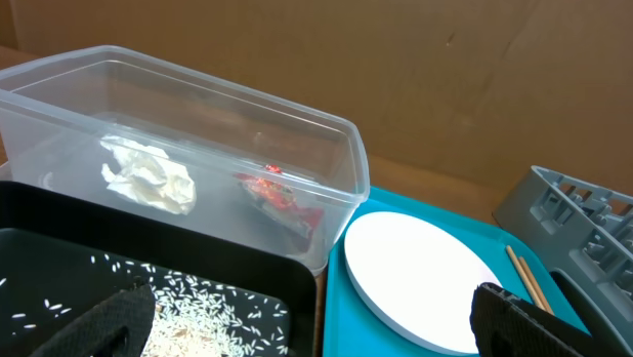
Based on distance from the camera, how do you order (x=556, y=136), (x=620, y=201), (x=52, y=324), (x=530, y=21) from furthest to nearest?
(x=556, y=136) → (x=620, y=201) → (x=530, y=21) → (x=52, y=324)

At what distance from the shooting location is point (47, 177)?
284mm

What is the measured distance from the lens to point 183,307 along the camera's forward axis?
0.254 m

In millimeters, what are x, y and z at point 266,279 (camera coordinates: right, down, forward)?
(-42, 86, 282)

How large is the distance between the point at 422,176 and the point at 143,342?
1.932 ft

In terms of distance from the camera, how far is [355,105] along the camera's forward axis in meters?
0.595

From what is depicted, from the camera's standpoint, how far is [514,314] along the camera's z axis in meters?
0.076

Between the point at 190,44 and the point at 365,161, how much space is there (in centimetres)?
39.0

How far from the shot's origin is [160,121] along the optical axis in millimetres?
426

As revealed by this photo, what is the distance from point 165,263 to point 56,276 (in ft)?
0.243

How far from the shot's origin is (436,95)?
58.7cm

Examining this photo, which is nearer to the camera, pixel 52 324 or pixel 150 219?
pixel 52 324

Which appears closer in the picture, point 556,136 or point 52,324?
point 52,324

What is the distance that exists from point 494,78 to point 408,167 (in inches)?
8.32

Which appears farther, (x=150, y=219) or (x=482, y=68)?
(x=482, y=68)

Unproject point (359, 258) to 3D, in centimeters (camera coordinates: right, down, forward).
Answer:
(4.4, 8.3, 34.7)

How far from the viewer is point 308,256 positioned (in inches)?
12.37

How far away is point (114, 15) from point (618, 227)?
0.885 metres

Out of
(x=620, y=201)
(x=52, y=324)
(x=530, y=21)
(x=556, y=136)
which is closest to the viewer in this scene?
(x=52, y=324)

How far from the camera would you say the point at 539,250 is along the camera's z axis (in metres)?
0.469

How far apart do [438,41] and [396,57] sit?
0.070 metres

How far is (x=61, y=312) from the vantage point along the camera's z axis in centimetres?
22.3

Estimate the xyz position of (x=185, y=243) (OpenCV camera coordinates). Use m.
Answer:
(-0.106, 0.053, 0.270)
